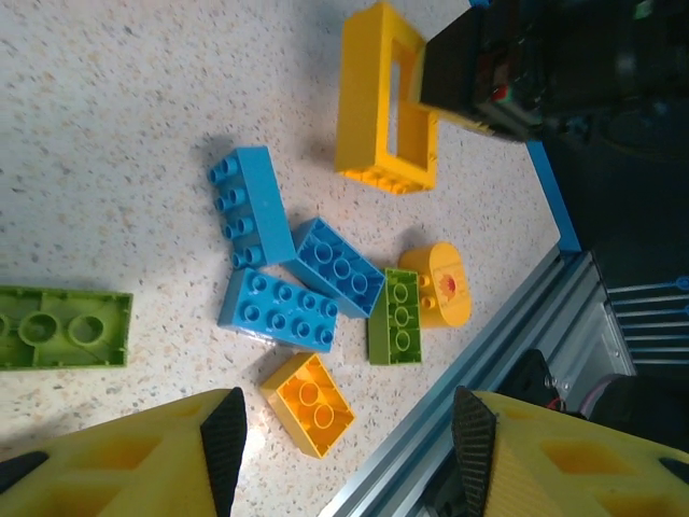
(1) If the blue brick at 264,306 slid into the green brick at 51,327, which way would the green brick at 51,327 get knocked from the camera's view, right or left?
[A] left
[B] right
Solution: A
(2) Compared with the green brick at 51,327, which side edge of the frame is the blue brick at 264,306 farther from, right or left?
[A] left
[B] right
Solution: A
